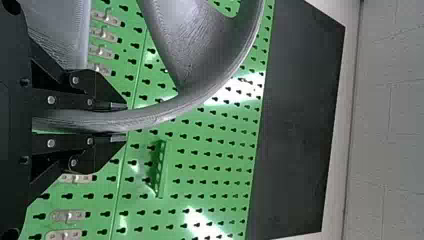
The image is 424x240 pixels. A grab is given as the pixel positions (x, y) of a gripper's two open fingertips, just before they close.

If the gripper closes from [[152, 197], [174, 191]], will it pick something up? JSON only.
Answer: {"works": false, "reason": "off_balance"}

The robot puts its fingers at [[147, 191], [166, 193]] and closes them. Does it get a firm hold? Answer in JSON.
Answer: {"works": false, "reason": "off_balance"}

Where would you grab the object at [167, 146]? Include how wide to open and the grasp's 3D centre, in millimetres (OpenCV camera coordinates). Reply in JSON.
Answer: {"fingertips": [[151, 166], [171, 173]], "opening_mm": 65, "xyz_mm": [-153, 141, 639]}

